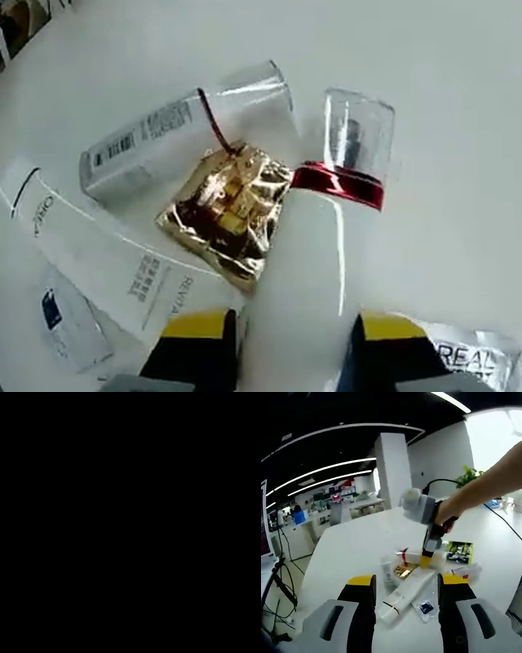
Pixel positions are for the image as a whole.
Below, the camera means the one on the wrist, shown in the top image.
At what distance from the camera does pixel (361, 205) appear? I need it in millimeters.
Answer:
100
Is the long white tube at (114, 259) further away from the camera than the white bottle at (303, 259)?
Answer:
yes
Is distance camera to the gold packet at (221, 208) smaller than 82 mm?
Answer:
no
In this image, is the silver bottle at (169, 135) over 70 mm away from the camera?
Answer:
yes
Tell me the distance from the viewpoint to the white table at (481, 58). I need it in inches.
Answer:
5.8
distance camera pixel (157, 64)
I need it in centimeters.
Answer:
18.4
